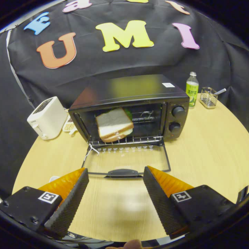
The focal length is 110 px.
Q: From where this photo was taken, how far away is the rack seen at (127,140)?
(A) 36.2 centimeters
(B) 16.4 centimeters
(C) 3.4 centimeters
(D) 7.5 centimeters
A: A
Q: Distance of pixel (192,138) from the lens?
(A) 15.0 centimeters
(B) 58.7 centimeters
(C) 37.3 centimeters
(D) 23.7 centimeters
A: C
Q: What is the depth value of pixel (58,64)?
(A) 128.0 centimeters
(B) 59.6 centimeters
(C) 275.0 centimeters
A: B
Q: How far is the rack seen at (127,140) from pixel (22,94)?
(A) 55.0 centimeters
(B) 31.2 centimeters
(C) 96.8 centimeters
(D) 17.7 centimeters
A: C
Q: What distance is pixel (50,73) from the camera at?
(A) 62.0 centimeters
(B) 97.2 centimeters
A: A
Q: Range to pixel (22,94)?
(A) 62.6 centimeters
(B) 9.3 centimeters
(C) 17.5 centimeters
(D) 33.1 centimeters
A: A
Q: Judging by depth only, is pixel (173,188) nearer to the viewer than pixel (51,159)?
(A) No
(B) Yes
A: B
